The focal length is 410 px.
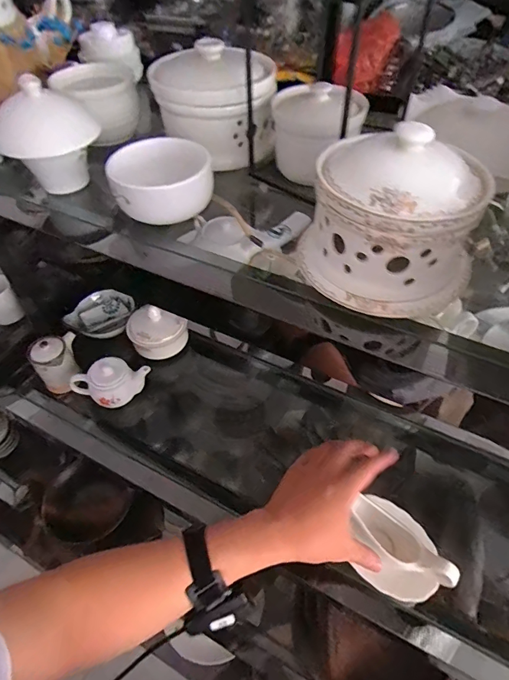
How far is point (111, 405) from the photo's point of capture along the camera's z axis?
26.30 inches

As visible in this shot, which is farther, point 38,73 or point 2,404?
point 2,404

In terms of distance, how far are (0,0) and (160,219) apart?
396 mm

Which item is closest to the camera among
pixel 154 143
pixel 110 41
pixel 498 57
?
pixel 154 143

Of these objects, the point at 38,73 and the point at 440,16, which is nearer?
the point at 38,73

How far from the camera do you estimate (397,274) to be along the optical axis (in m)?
0.303

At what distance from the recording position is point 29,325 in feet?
2.783

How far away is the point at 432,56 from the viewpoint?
4.284 feet

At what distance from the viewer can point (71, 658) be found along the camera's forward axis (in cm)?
34.0

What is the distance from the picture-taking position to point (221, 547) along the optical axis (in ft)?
1.340

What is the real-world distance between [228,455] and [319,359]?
0.638m

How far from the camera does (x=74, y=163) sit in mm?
443

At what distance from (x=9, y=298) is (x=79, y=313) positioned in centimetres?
14.7

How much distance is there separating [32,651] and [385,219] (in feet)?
1.381

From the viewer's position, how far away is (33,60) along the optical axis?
1.809ft

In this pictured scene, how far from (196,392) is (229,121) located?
0.669m

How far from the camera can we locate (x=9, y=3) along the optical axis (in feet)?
1.728

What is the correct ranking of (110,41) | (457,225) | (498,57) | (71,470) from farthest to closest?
(498,57), (71,470), (110,41), (457,225)

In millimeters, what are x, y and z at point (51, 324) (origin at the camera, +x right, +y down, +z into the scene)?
(-432, -32, 879)

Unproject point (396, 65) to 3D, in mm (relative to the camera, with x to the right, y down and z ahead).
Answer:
(456, -881, 1325)

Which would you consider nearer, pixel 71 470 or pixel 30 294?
pixel 30 294

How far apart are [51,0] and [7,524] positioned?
4.892ft

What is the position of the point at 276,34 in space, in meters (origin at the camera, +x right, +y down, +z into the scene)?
(0.077, -1.057, 1.426)
